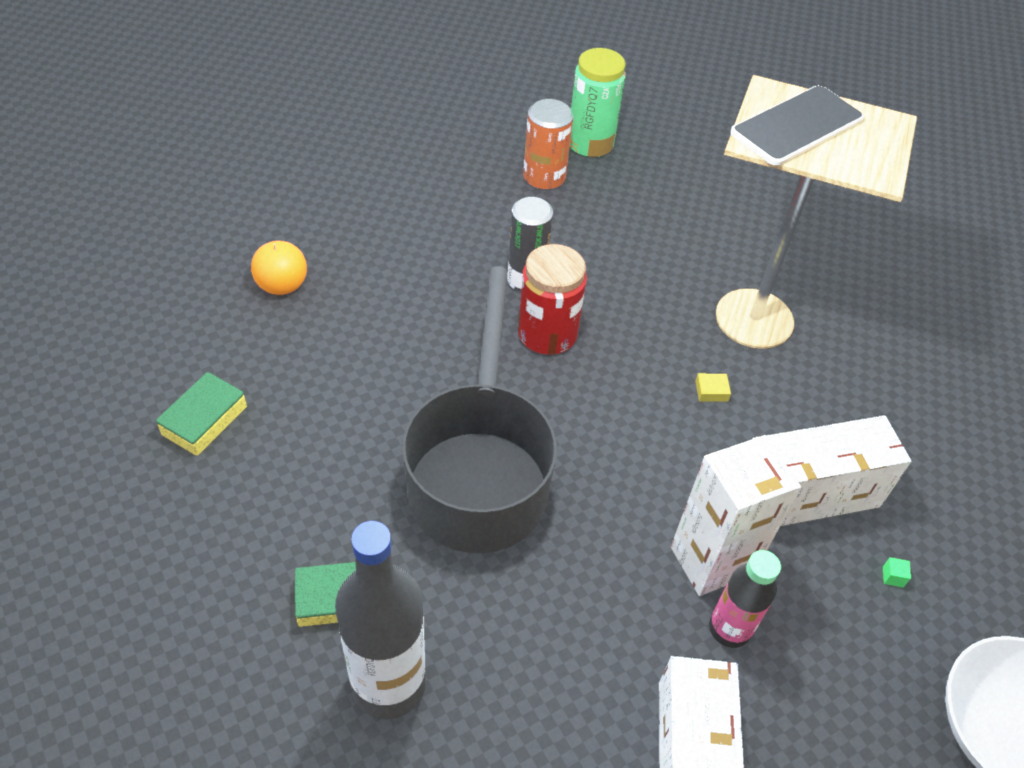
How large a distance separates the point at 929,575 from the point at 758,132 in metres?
0.537

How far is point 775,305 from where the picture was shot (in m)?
1.347

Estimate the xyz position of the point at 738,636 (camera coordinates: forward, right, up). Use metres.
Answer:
(1.017, 0.237, -0.264)

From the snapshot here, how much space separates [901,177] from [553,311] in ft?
1.388

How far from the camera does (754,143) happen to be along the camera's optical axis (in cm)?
105.9

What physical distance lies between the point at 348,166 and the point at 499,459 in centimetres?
58.4

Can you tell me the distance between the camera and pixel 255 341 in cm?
126.8

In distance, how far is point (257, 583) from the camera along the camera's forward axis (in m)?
1.057

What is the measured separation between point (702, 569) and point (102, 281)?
87.7 cm

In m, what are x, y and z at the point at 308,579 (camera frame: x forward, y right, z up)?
(1.035, -0.217, -0.208)

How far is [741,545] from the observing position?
100.7 centimetres

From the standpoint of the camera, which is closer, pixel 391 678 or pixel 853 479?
pixel 391 678

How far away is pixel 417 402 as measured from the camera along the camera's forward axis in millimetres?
1221

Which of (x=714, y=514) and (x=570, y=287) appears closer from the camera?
(x=714, y=514)

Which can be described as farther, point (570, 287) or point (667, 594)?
point (570, 287)

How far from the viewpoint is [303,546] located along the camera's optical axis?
1088mm

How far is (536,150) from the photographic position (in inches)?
56.19
